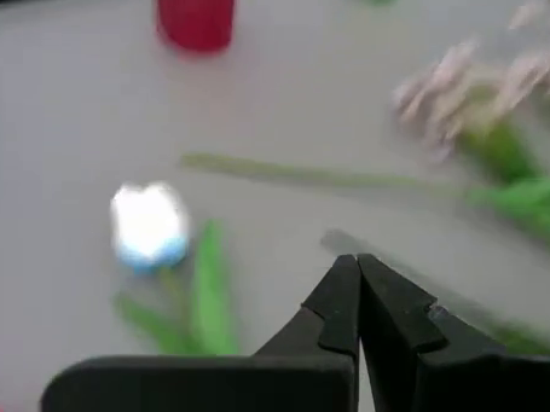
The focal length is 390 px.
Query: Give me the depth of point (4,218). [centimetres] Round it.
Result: 23 cm
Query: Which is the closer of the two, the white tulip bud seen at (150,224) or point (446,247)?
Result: The white tulip bud seen at (150,224)
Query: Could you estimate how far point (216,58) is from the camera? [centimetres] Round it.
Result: 31 cm
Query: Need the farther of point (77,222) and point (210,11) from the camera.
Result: Point (210,11)
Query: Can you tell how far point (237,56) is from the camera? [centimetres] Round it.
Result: 32 cm
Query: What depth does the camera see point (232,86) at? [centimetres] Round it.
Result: 30 cm
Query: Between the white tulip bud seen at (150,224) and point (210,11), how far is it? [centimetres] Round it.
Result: 17 cm
